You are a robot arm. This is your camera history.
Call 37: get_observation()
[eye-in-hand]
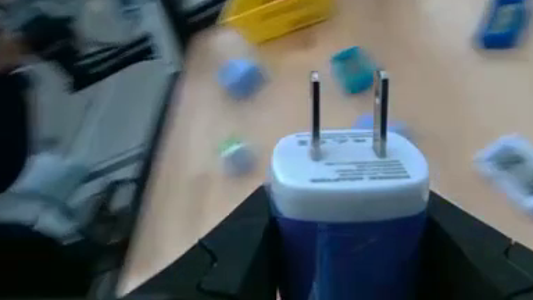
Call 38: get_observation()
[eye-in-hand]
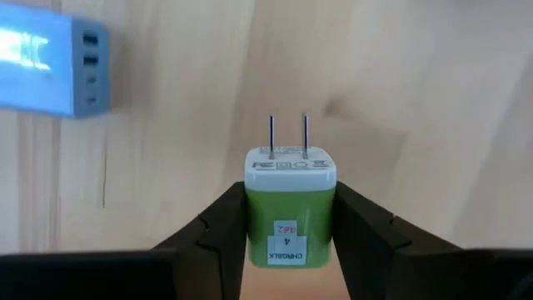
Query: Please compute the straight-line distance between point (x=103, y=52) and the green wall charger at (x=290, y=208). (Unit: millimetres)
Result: 119 mm
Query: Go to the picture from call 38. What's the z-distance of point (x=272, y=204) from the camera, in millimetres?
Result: 87 mm
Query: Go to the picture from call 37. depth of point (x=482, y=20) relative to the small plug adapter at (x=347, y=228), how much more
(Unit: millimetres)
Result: 363 mm
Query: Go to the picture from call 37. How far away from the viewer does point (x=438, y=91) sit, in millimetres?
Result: 412 mm
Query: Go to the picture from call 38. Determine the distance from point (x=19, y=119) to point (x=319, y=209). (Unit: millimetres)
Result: 168 mm
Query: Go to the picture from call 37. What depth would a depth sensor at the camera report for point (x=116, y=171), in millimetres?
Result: 616 mm
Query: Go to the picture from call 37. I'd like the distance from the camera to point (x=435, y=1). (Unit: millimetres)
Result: 505 mm
